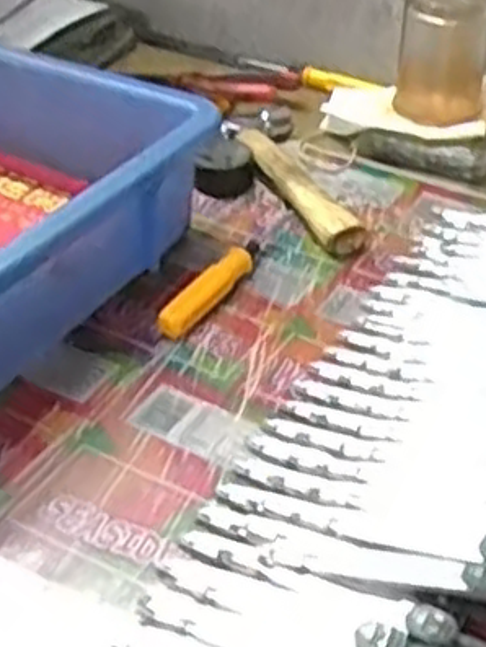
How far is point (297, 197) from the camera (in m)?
0.592
